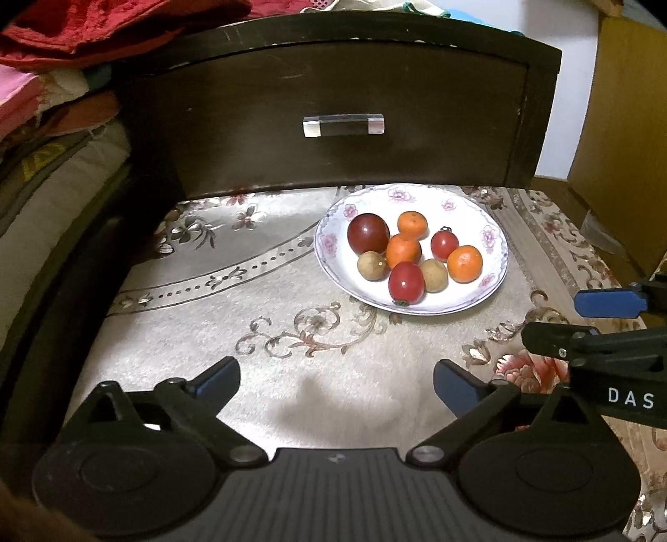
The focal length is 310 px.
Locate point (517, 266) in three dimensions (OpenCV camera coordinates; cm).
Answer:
(19.0, -2.3, 28.6)

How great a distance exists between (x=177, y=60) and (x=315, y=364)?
35.4 cm

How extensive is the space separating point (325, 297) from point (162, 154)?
0.29 meters

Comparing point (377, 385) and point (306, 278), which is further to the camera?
point (306, 278)

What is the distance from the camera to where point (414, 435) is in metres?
0.19

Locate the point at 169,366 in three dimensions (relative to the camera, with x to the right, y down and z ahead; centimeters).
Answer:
(-14.0, 6.5, 22.8)

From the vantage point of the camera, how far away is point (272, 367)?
0.23 metres

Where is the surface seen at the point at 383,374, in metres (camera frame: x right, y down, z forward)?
(0.035, 0.064, 0.223)

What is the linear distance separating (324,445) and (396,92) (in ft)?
1.14

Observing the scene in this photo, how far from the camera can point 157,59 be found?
23.7cm

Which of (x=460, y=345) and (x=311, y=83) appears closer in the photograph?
(x=460, y=345)

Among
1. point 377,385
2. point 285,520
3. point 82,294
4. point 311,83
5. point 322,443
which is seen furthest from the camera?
point 311,83

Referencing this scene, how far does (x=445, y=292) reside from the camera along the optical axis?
26.1 cm

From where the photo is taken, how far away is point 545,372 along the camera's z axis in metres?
0.20

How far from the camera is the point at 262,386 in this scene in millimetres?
219

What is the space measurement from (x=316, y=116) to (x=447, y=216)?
0.19m

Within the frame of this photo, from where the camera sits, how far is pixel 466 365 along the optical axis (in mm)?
221

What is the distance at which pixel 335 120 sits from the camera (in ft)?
1.00

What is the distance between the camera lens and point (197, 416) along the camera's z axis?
7.4 cm

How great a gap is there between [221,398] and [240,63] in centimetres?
32.8

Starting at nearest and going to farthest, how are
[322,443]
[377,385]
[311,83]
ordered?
[322,443] < [377,385] < [311,83]

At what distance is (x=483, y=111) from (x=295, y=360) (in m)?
0.35

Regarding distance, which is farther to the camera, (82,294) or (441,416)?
(82,294)
